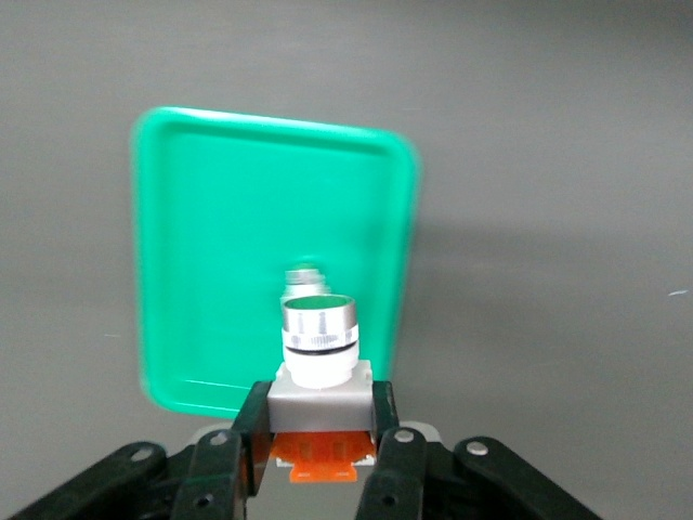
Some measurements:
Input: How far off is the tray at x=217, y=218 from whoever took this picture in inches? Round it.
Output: 17 in
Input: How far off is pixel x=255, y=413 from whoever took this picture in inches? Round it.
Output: 5 in
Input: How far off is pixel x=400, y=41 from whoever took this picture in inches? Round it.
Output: 15 in
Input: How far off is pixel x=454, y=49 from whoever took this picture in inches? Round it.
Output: 15 in
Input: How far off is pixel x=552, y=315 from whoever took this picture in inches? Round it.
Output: 18 in
